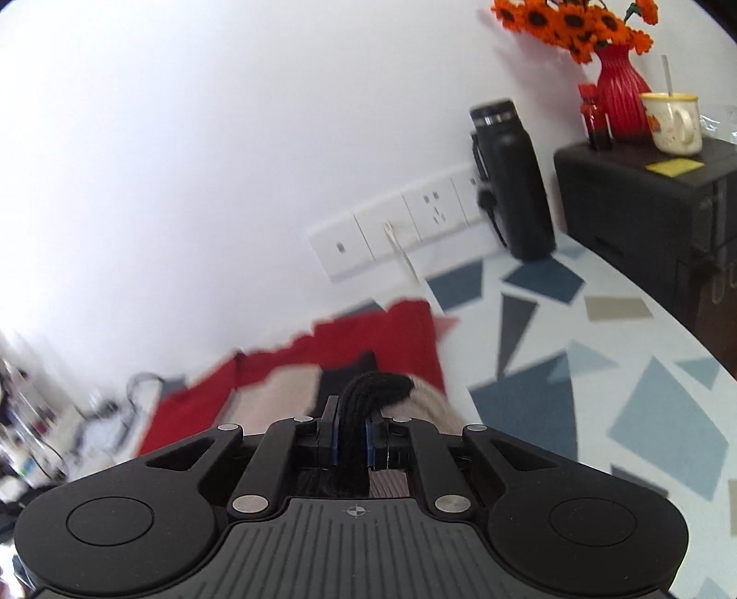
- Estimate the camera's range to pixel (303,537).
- Roughly 48 millimeters from the viewpoint.
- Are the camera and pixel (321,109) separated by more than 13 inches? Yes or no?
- yes
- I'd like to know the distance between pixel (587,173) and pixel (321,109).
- Close to 410 millimeters.
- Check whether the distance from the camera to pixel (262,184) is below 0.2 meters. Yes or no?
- no
